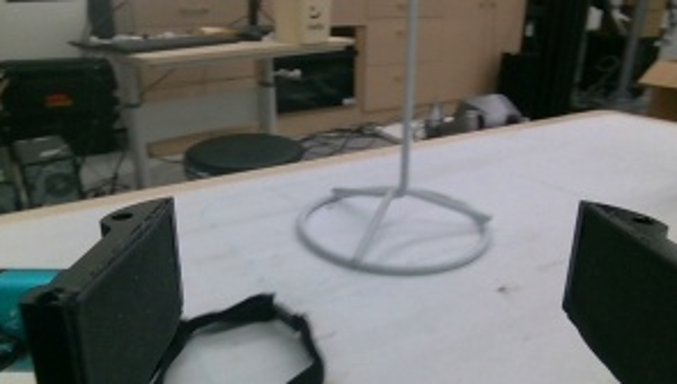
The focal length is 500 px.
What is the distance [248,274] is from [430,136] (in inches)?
97.19

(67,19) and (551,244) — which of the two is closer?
(551,244)

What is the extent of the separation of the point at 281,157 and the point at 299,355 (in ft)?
3.309

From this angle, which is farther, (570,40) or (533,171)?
(570,40)

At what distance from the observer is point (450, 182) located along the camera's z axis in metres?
0.439

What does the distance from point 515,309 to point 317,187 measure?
20.8 cm

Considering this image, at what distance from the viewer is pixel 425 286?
0.285m

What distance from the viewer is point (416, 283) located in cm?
28.6

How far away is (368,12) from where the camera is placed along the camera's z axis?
9.400ft

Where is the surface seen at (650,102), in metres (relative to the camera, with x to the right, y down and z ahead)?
(1.356, -0.389, 2.201)

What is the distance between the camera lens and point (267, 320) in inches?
9.89

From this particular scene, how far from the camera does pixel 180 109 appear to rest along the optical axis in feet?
5.955

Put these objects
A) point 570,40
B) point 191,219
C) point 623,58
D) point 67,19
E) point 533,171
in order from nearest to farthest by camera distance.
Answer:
point 191,219, point 533,171, point 570,40, point 67,19, point 623,58

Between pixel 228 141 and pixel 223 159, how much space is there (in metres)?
0.149

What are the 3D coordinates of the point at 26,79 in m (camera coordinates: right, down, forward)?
(-1.437, -0.518, 2.235)

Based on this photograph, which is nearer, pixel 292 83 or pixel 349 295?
pixel 349 295

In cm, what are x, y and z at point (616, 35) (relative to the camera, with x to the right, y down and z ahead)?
(193.5, -108.9, 353.2)

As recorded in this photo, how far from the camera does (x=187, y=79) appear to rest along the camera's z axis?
2.454 metres

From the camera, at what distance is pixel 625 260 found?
0.085 m

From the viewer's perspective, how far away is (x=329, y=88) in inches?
114.24

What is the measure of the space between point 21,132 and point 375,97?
1910mm

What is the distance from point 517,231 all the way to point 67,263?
0.298 m

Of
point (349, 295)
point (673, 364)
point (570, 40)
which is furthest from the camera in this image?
point (570, 40)
